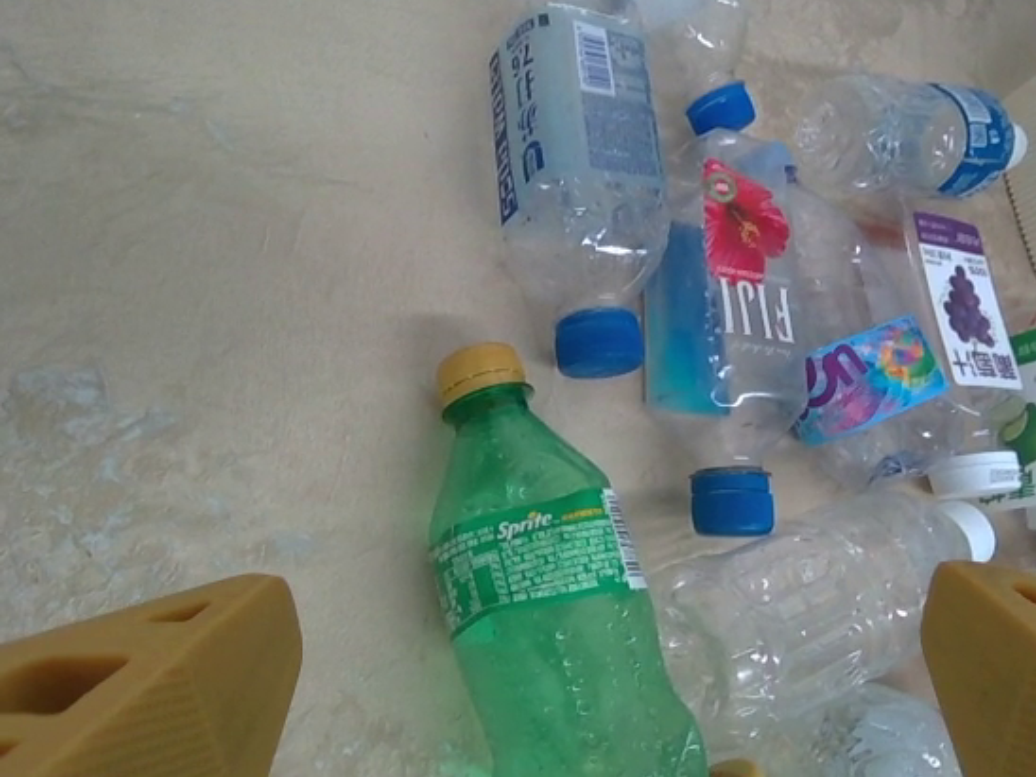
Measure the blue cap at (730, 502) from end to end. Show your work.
True size ≈ 3.0 cm
Edge pixels: (691, 504), (773, 500)
Size in pixels = √((773 - 691)² + (504 - 500)²) = 82 px
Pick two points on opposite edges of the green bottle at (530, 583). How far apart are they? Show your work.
True size ≈ 5.9 cm
Edge pixels: (443, 609), (633, 553)
Size in pixels = √((633 - 443)² + (609 - 553)²) = 198 px
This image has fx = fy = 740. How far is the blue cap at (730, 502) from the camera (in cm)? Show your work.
Distance from the camera = focal length × true size / size in pixels = 740 × 3.0 / 82 = 27.1 cm
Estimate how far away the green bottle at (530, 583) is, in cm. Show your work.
Distance from the camera = focal length × true size / size in pixels = 740 × 5.9 / 198 = 22.1 cm
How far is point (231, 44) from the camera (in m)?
0.277
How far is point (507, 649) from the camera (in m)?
0.204
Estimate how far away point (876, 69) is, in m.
0.481
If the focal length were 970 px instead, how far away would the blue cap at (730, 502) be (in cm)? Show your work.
Distance from the camera = focal length × true size / size in pixels = 970 × 3.0 / 82 = 35.5 cm
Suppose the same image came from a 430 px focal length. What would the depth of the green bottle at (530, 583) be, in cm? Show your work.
Distance from the camera = focal length × true size / size in pixels = 430 × 5.9 / 198 = 12.8 cm
